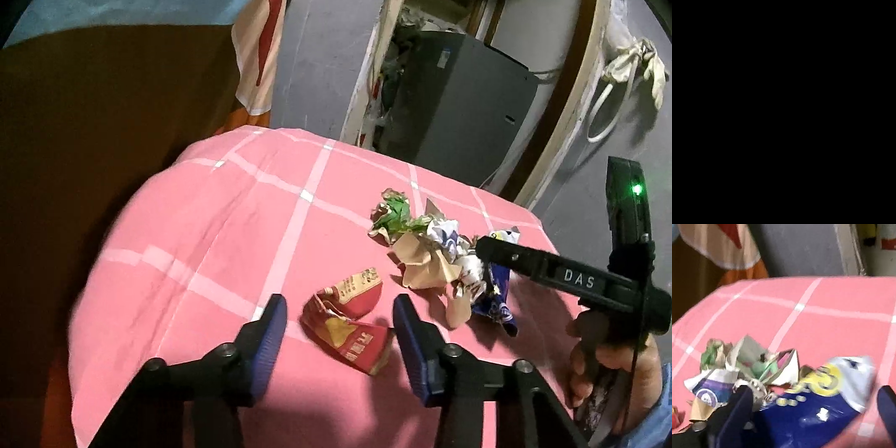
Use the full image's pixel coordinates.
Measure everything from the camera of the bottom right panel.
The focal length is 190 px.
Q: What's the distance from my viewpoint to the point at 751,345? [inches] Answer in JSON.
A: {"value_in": 7}
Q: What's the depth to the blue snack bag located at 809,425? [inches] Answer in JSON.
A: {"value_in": 4}
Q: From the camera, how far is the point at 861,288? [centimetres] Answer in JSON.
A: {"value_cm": 20}
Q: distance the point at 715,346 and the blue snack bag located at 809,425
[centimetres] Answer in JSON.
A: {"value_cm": 11}
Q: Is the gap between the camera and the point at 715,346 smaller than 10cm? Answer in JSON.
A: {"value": false}
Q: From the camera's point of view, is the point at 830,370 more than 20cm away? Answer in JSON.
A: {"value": false}
